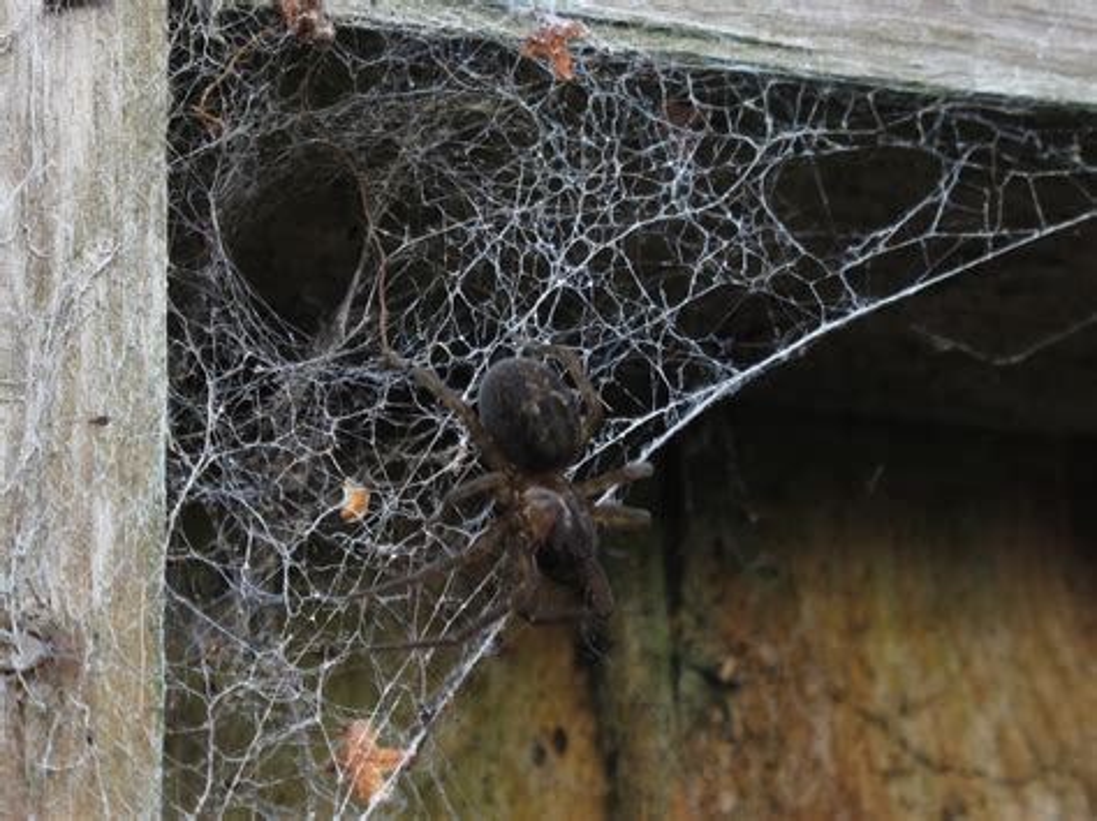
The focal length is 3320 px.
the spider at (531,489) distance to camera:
206 mm
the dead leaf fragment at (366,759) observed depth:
188 mm
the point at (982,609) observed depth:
218 mm
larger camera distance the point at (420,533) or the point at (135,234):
The point at (420,533)
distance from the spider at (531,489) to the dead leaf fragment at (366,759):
25 mm
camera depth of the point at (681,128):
192 mm
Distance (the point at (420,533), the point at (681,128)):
30 mm
